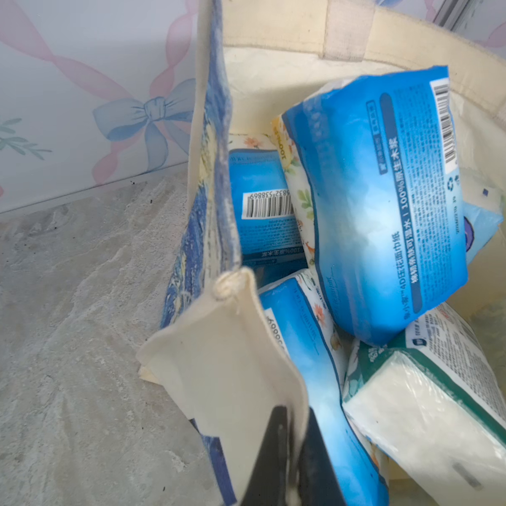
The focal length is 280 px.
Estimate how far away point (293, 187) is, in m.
0.169
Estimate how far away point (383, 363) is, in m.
0.143
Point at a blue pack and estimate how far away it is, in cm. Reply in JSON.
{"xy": [365, 141], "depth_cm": 13.0}
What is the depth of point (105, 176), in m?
0.394
